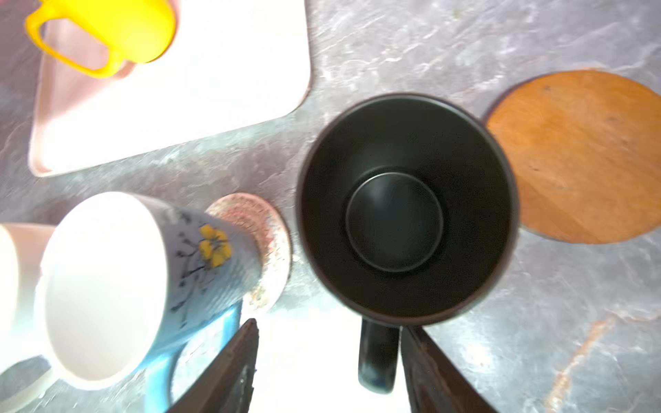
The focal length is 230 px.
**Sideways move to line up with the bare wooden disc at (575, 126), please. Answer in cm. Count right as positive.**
16.7

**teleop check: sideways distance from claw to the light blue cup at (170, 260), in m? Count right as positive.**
-0.066

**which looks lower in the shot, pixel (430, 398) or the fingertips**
pixel (430, 398)

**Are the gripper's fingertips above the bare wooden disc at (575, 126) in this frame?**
no

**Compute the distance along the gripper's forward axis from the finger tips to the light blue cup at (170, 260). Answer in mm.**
18

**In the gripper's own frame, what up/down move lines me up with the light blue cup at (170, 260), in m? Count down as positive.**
-0.020

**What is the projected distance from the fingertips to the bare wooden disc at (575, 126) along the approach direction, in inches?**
3.7

